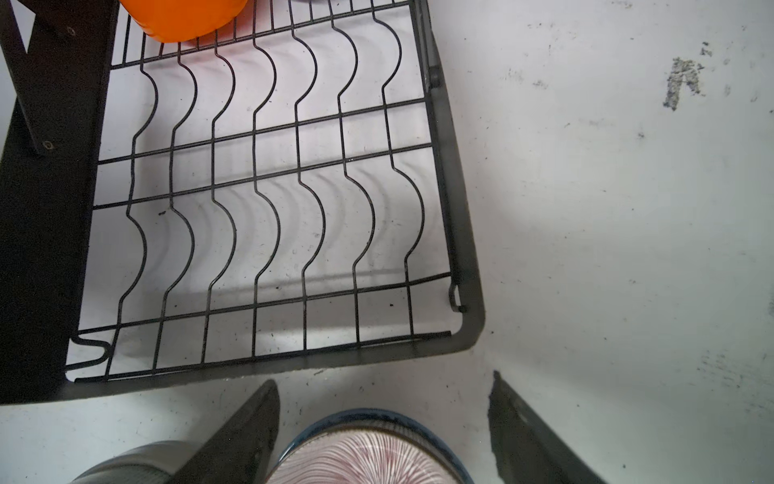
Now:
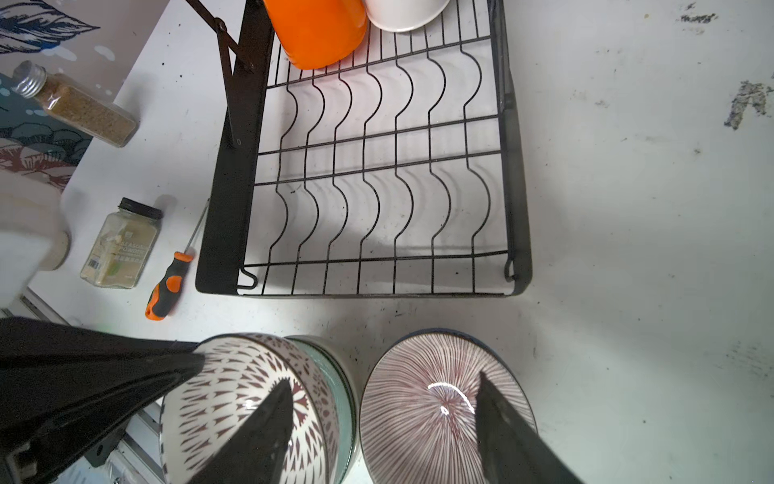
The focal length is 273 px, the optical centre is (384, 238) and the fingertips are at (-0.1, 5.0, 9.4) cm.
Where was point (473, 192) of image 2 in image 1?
[403, 198]
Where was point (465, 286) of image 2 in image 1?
[401, 322]
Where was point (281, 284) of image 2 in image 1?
[138, 354]
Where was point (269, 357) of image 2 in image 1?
out of view
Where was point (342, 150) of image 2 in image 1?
[224, 151]
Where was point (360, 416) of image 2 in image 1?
out of view
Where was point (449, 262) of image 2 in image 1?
[378, 294]
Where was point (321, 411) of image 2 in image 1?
out of view
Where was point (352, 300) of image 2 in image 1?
[238, 379]
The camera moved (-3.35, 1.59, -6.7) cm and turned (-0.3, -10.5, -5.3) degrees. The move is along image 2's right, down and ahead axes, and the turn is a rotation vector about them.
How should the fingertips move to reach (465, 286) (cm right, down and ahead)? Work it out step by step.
Match in image 1: (401, 322)
Lens distortion: small
Corrected for the turn = (401, 322) rotated by (0.3, 10.5, 5.3) degrees = (444, 326)
Parallax in y = 326 - 286 = 40 px
Pixels from centre = 326 - 238 = 88 px
Depth = (focal length * move down - pixels from centre * move ahead) / parallax = (273 * 1.59 - 88 * (-6.7)) / 40 = (434.07 - (-589.6)) / 40 = 1023.67 / 40 = 25.6 cm
Right of the camera: about 7.5 cm
Down from the camera: about 4.2 cm
From the fingertips = (right, down, depth) - fingertips = (7.5, 4.2, 25.6) - (-0.1, 5.0, 9.4) = (7.6, -0.8, 16.2) cm
Would closing now pinch that exact spot? no
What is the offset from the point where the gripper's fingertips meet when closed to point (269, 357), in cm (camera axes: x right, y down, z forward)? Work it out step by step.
Match in image 1: out of view, so can't triangulate
Depth by eye: about 18.6 cm
Right of the camera: about -7.9 cm
Down from the camera: about 7.7 cm
From the fingertips = (right, down, depth) - fingertips = (-7.9, 7.7, 18.6) - (-0.1, 5.0, 9.4) = (-7.8, 2.7, 9.2) cm
Would closing now pinch that exact spot? no
